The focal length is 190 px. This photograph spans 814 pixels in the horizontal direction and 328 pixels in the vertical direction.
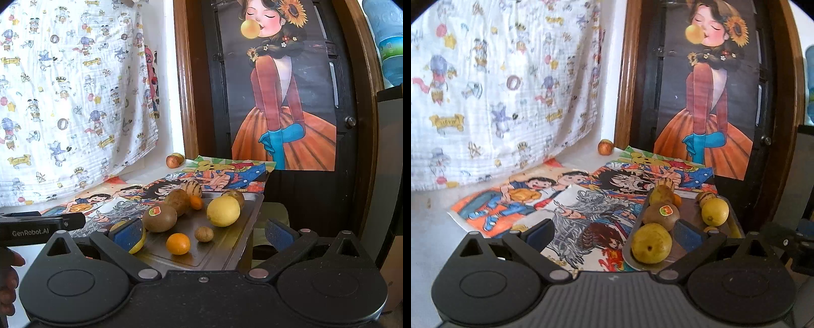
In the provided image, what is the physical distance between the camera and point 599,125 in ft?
2.748

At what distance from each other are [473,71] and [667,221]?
0.425 metres

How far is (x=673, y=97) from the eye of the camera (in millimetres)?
926

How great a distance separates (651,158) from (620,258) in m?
0.600

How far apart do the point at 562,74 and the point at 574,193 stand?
32.9cm

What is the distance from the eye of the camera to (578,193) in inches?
15.73

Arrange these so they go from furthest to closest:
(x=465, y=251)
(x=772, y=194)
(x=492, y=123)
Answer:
(x=772, y=194) > (x=492, y=123) > (x=465, y=251)

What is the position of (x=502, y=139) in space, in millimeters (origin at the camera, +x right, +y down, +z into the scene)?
(-230, -73, 331)

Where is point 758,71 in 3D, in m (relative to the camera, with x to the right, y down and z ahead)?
(0.834, -0.595, 0.708)

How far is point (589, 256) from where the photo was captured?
0.701 ft

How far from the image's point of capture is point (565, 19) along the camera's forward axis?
38.8 centimetres

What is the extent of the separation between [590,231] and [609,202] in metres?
0.121

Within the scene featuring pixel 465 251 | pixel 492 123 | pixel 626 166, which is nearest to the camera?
pixel 465 251

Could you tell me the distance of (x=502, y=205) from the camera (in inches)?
11.93

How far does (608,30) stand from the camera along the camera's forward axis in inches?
26.80

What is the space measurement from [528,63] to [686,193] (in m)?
0.486

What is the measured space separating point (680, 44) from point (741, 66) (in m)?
0.371

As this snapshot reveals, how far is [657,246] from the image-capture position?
20.2 centimetres

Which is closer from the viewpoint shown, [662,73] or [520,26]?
[520,26]

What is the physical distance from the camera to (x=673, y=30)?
0.795 meters

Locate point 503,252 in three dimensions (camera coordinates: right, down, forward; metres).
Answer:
(-0.055, 0.038, 0.074)

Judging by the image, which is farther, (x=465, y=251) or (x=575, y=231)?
(x=575, y=231)

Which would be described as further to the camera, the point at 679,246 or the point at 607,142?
the point at 607,142
